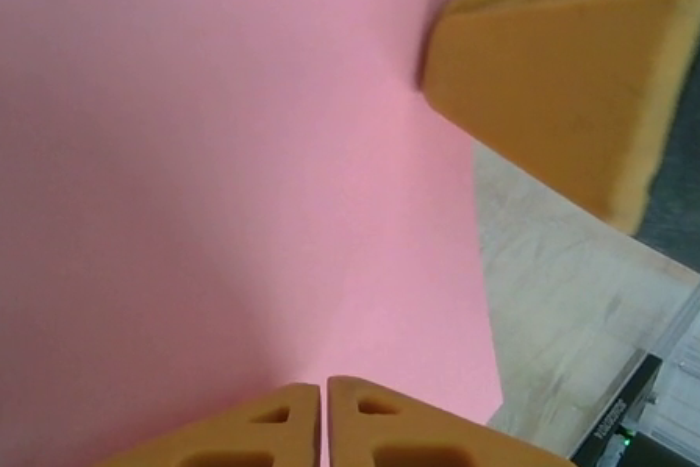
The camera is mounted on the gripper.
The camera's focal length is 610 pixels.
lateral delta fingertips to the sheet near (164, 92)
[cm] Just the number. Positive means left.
+1.8
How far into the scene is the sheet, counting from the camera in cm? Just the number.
6.9
